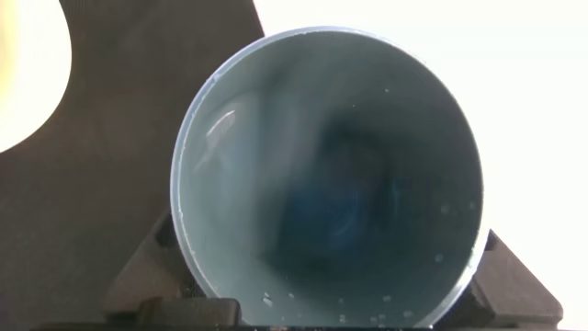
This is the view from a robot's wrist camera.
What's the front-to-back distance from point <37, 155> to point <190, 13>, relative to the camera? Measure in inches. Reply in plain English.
Close to 3.4 in.
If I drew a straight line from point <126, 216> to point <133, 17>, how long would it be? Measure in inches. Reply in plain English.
roughly 6.4 in
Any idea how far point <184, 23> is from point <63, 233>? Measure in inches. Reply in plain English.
Straight line: 8.0 in.
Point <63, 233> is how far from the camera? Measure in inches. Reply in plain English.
8.5 in or so.
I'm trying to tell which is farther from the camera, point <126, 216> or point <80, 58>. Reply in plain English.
Looks like point <126, 216>.
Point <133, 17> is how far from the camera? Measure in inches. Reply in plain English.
Its depth is about 9.1 in.
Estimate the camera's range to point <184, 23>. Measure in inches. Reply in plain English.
About 10.8 in from the camera.
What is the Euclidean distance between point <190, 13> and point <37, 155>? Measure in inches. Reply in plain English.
Somewhere around 7.0 in.
